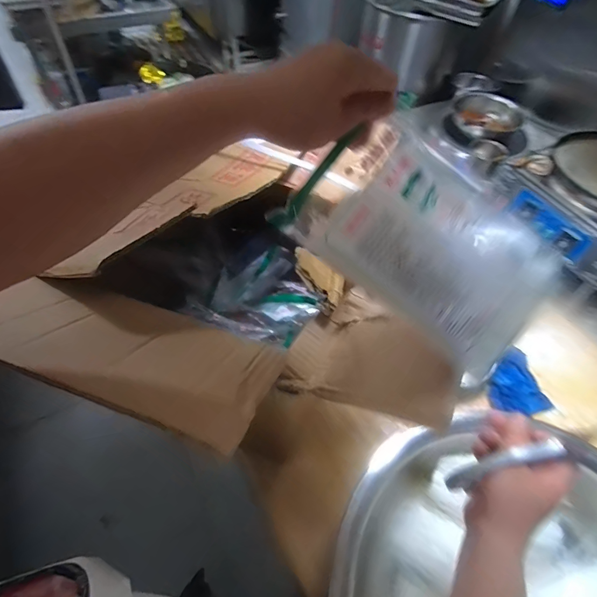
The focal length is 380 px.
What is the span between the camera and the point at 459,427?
22.58 inches

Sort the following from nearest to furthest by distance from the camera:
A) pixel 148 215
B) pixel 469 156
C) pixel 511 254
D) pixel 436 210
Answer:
1. pixel 436 210
2. pixel 148 215
3. pixel 511 254
4. pixel 469 156

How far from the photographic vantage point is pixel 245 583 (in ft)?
5.18

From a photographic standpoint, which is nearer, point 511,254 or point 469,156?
point 511,254

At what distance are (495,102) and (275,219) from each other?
6.763 feet

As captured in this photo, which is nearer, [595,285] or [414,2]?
[595,285]

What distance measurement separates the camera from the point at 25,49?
198.5 centimetres

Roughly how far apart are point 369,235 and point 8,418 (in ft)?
5.70

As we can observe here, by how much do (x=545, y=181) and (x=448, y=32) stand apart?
3.331 ft

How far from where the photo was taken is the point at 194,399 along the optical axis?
30.1cm

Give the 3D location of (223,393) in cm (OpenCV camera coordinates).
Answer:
(-6.2, 7.8, 31.5)

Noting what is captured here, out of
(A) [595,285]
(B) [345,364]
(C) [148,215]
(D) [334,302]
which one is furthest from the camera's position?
(A) [595,285]

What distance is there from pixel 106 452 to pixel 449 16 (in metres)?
2.58

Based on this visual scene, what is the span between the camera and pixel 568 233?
1.40 meters

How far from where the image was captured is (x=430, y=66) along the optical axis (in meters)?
2.05

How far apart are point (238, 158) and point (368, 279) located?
1.379 ft

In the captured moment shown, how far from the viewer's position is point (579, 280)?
1461mm

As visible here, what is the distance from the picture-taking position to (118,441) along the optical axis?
168.5 cm

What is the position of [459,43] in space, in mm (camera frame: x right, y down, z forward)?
(824, -1307, 1951)

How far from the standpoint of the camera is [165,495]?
1707mm

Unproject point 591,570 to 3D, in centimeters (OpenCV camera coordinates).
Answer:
(43.8, 40.6, 56.9)

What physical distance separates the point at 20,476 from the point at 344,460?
58.79 inches

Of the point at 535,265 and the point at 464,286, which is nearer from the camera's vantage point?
the point at 535,265
